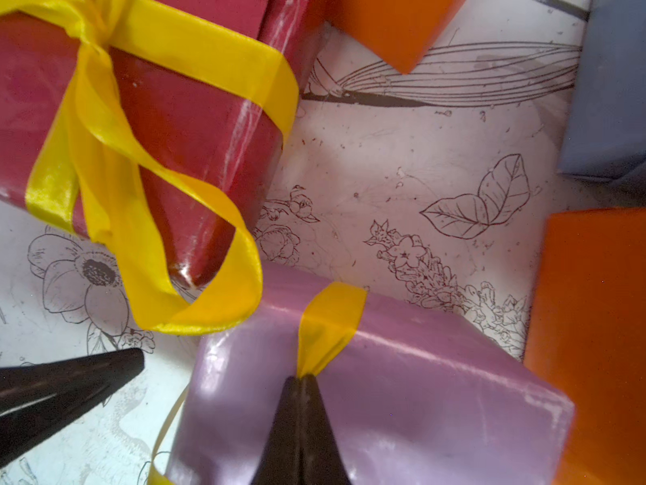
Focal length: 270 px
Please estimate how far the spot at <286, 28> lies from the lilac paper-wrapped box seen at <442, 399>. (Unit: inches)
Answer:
roughly 5.2in
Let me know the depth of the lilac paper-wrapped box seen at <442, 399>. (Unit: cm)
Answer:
roughly 9.7cm
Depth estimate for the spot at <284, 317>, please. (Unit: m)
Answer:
roughly 0.095m
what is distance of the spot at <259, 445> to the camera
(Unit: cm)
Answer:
roughly 9.4cm
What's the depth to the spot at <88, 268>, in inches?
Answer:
roughly 6.5in
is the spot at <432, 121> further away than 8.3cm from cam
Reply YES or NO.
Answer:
YES
